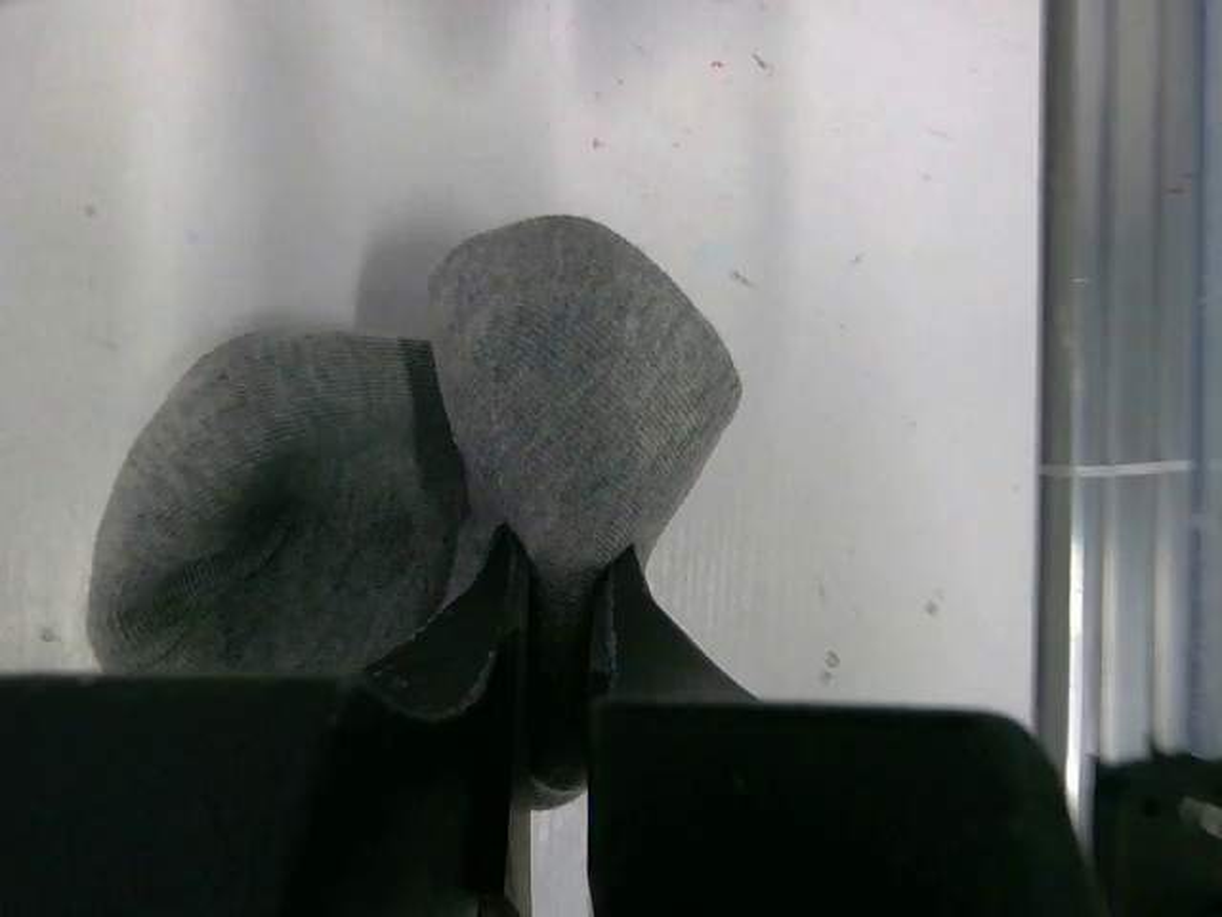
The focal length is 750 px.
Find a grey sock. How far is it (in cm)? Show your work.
Pixel: (287, 511)
Edge pixels: (109, 503), (464, 503)
Size in pixels = 464 - 109 = 355 px
Real size: about 6.1 cm
Distance from the camera = focal length * real size / size in pixels = 750 * 6.1 / 355 = 12.9 cm
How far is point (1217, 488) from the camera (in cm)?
27.2
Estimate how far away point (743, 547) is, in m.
0.196
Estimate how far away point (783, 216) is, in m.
0.201
